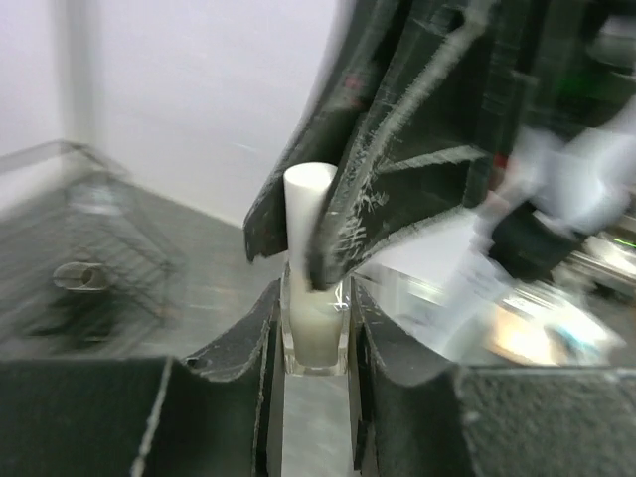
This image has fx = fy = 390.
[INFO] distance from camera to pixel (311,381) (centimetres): 66.0
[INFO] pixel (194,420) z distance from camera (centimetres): 4.6
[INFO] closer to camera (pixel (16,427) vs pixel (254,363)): pixel (16,427)
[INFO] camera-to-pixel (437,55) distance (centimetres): 11.4
